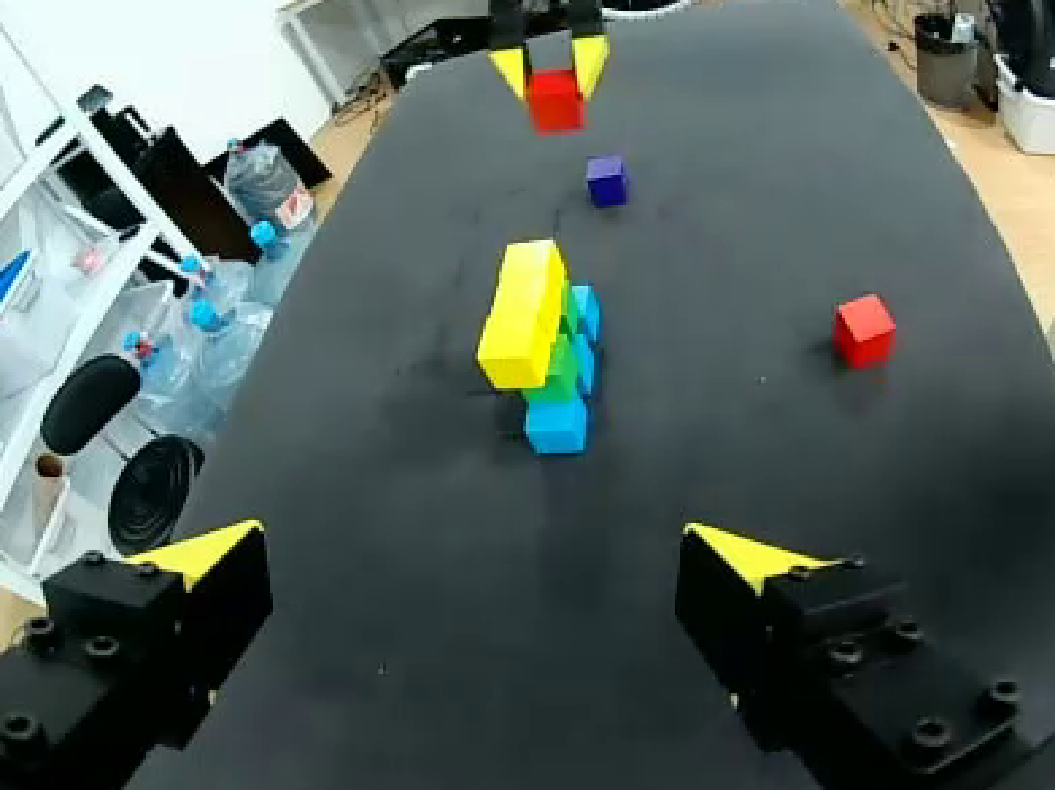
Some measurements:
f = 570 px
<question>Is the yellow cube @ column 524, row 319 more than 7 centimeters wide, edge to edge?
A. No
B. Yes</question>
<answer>A. No</answer>
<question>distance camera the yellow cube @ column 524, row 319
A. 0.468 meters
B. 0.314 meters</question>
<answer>B. 0.314 meters</answer>
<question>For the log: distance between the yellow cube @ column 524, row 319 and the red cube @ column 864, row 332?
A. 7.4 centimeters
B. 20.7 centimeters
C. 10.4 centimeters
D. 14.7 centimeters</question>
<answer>B. 20.7 centimeters</answer>
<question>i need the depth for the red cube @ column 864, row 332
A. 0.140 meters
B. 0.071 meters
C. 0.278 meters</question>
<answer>C. 0.278 meters</answer>
